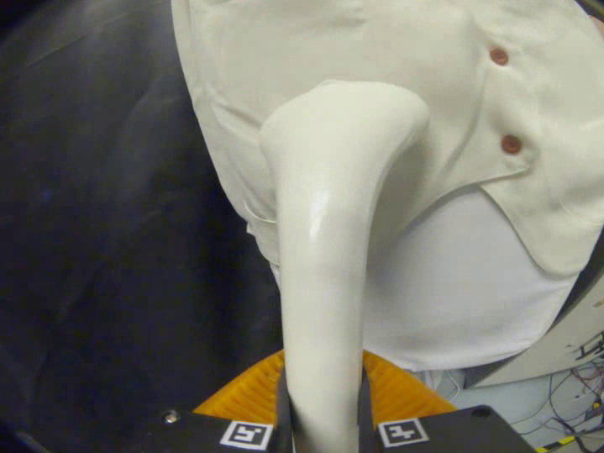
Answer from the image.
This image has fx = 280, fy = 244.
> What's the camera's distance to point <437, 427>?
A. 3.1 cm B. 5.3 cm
B
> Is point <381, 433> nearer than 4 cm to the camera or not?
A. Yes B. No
B
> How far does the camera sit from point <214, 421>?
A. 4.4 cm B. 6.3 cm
B
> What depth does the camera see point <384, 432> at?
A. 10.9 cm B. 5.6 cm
B
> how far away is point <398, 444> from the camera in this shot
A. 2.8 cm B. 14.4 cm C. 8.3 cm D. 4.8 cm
D
